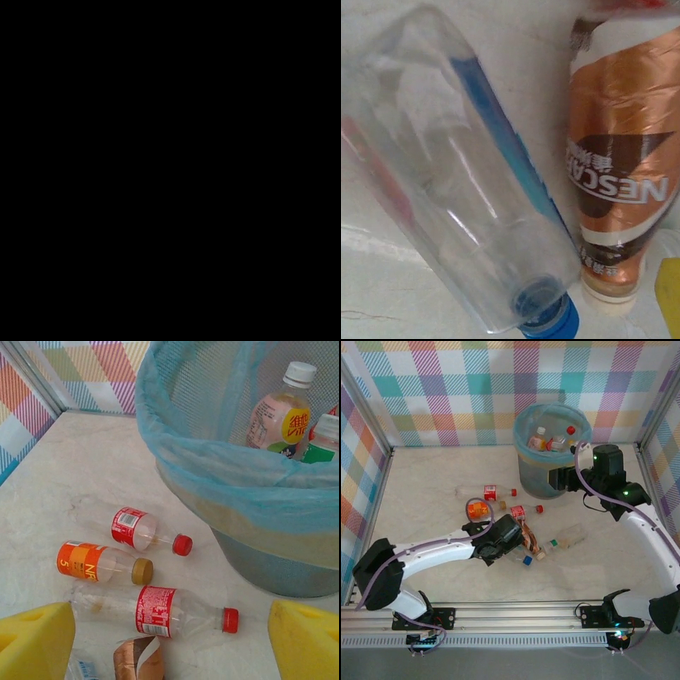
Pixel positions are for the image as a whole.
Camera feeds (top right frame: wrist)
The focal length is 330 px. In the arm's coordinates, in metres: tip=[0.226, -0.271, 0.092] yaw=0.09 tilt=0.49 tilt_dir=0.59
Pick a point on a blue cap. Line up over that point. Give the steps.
Blue cap: pixel (553, 330)
Spot straight below the gripper: (465, 241)
Error right in the image ≈ 0.046 m
Error up in the image ≈ -0.060 m
Image right, in the arm's axes = (cos(yaw), sin(yaw)) = (cos(0.09), sin(0.09)) = (0.996, 0.090)
Image up, in the arm's axes = (-sin(yaw), cos(yaw)) = (-0.090, 0.996)
Move = error right × image right + error up × image up = 0.046 × (0.996, 0.090) + (-0.060) × (-0.090, 0.996) = (0.051, -0.056) m
Target = tip + move = (0.226, -0.271) + (0.051, -0.056) = (0.277, -0.327) m
Length of the move = √(0.051² + (-0.056)²) = 0.076 m
Lined up before the move (within 0.02 m)? 0.076 ≥ 0.02, so no
